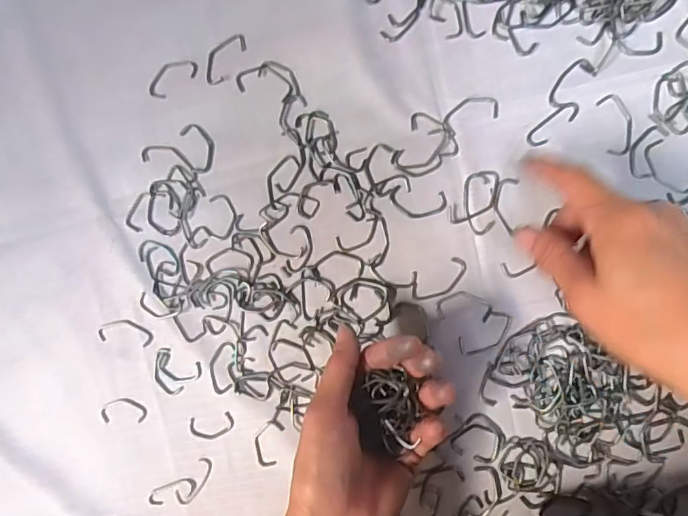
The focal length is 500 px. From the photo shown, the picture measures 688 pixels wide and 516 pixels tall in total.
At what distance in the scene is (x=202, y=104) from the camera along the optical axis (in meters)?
0.347

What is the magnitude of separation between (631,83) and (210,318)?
320 millimetres

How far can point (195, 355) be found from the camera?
0.357 metres

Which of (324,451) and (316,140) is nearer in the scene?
(324,451)

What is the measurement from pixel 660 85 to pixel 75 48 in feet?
1.304

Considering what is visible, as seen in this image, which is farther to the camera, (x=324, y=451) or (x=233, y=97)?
(x=233, y=97)

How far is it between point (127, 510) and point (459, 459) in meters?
0.246

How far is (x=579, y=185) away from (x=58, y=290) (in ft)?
1.170

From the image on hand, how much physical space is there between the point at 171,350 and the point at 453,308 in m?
0.203

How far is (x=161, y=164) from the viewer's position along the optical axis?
35.3 centimetres

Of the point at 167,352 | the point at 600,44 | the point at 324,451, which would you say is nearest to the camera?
the point at 324,451

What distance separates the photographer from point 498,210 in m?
0.330

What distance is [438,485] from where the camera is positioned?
34.3 cm

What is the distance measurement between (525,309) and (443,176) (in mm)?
104

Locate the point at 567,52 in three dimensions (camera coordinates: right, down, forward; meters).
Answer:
(0.144, -0.133, 0.321)

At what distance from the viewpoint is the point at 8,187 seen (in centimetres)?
36.6

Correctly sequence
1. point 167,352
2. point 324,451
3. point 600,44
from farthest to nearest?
1. point 167,352
2. point 600,44
3. point 324,451

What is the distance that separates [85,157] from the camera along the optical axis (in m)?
0.359

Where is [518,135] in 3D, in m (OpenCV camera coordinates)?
(0.115, -0.080, 0.326)

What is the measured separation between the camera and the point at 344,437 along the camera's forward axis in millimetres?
267

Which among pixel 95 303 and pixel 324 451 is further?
pixel 95 303

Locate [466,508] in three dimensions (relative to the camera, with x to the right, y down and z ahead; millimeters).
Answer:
(84, 170, 339)

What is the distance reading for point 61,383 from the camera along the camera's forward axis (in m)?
0.374
